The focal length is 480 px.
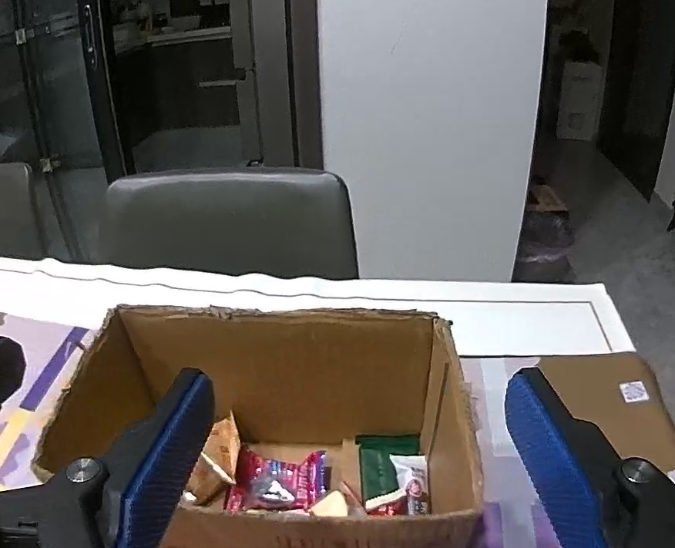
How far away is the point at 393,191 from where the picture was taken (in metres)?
1.362

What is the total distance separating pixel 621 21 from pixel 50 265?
335.1 centimetres

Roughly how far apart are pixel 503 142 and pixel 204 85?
102.25 inches

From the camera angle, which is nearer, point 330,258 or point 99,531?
point 99,531

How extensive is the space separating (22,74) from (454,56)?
149.2 cm

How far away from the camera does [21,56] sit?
4.282 feet

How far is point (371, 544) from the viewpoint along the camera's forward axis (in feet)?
0.667

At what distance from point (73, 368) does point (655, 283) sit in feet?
6.769

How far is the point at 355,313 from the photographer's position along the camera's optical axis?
1.024ft

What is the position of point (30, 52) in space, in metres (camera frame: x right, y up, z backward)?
(-1.120, 0.770, -1.310)

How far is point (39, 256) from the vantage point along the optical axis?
2.510ft

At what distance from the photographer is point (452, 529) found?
0.194 metres

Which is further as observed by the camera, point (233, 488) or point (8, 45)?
point (8, 45)

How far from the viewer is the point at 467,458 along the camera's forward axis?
0.713ft

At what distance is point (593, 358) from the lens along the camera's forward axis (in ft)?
1.507

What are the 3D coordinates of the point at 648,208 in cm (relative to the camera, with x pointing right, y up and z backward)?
(174.3, 34.5, -224.3)

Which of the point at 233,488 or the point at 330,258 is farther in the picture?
the point at 330,258

